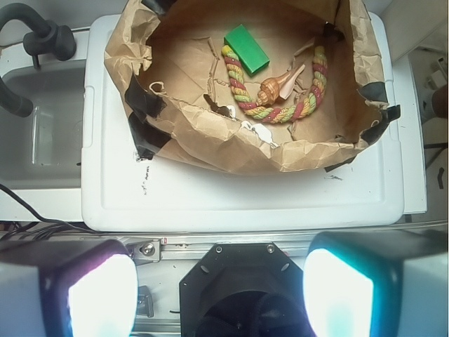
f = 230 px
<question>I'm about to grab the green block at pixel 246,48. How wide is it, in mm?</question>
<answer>About 31 millimeters.</answer>
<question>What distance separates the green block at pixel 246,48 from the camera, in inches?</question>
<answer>About 11.5 inches.</answer>
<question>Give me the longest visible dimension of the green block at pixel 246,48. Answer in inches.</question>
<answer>About 2.6 inches.</answer>
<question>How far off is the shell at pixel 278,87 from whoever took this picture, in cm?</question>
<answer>About 28.4 centimeters.</answer>
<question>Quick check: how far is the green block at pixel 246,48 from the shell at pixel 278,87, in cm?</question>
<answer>About 6.7 centimeters.</answer>
